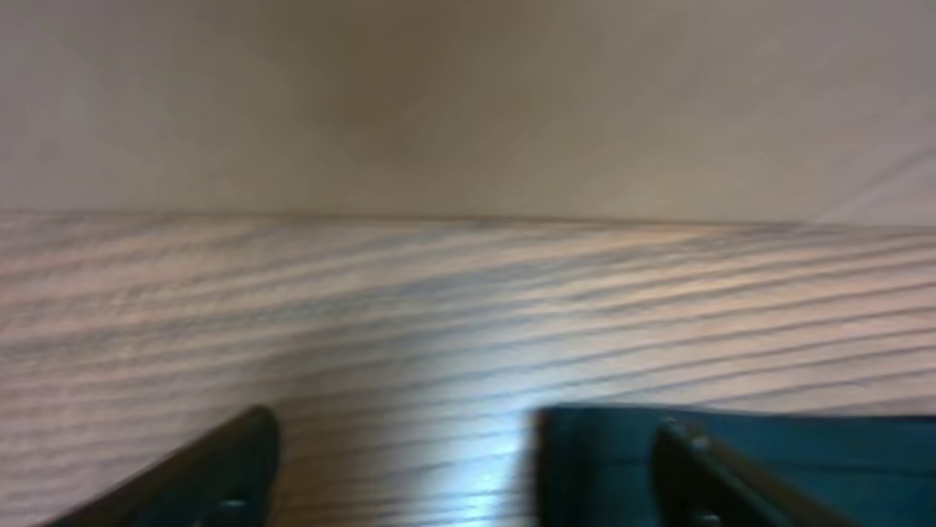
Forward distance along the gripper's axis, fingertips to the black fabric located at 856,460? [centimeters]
approx. 4.0 cm

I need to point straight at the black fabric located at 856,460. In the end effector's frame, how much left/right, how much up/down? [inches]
5.0 in right, 2.1 in down

